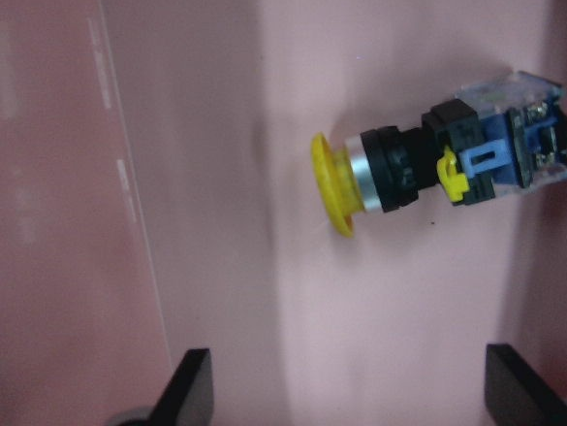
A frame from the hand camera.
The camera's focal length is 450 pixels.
The yellow cap at (339, 188) is the target. How far do I shift sideways and vertically to align? Round it. Use a full sentence.
Answer:
Aligning the claw with the yellow cap at (339, 188) in the end effector's frame takes 0 centimeters left and 6 centimeters up.
